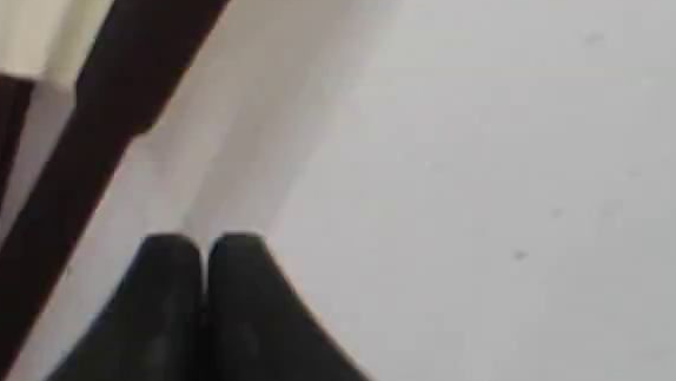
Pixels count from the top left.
Need depth of point x=323, y=265 from the camera. Reply in plain English.

From the look of it, point x=323, y=265 is 15.3 centimetres from the camera.

How far off is point x=164, y=192 from whoever took this picture? Reply in plain English.

The estimated depth of point x=164, y=192 from the camera is 15.9 centimetres.

Point x=183, y=142 or point x=120, y=343: which one is farther away from the camera? Reply in plain English.

In this photo, of point x=183, y=142 and point x=120, y=343, the more distant one is point x=183, y=142.

30 centimetres — is point x=346, y=327 closer than that to the camera?

yes

I want to know how far point x=426, y=158 is from the camera. Reply in plain English.

Seen from the camera, point x=426, y=158 lies at a depth of 14.4 centimetres.

Depth reading at point x=189, y=156? Reply in plain English.

From the lens, point x=189, y=156 is about 15.6 centimetres away.

Point x=346, y=327 and point x=164, y=192: distance? Reply in plain English.

Point x=346, y=327 and point x=164, y=192 sit about 3.3 centimetres from each other.

